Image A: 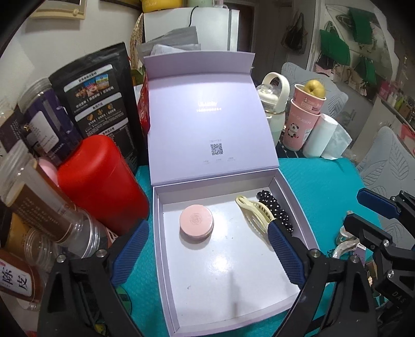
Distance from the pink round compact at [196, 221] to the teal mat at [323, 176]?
33.3 cm
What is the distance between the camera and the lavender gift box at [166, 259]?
21.0 cm
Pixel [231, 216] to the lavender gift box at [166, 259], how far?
13.1 cm
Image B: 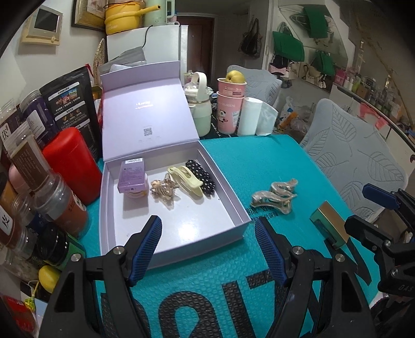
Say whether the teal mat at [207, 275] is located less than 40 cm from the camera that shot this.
yes
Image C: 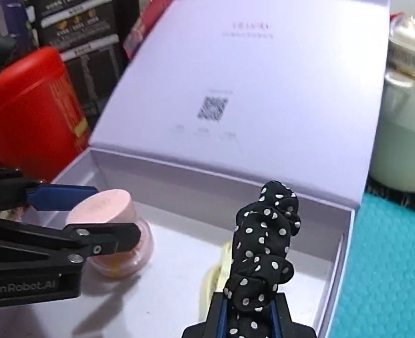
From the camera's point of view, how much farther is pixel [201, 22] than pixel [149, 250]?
4.2 cm
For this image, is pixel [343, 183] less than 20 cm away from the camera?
yes
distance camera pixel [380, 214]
20.1 cm
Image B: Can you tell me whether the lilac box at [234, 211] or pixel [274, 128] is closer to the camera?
the lilac box at [234, 211]
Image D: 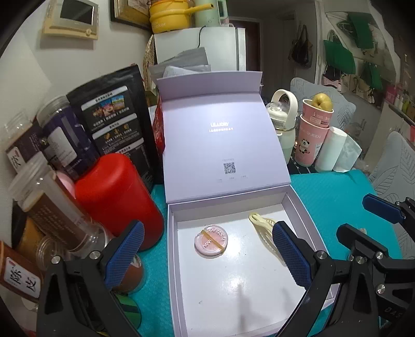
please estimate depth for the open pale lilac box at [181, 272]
21.5 cm
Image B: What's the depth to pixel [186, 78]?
72.3 cm
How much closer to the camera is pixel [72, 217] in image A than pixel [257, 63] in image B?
155.0 cm
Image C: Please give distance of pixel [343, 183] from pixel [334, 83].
7.3 cm
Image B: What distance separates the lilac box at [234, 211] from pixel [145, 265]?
20.1 cm
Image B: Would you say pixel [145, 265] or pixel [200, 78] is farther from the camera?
pixel [200, 78]
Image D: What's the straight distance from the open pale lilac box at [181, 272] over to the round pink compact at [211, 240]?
7.1 cm
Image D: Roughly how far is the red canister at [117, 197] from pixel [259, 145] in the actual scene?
24.7 cm
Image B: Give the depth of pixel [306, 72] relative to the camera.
159.5 cm
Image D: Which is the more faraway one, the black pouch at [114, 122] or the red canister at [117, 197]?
the black pouch
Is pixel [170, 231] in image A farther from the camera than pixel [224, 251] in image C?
yes
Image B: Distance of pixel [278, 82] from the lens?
50.1 cm
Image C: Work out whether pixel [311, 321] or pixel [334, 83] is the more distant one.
pixel [334, 83]
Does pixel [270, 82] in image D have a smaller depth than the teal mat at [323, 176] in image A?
no
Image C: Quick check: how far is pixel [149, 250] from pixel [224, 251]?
5.8 cm
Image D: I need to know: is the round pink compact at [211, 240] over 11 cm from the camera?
yes
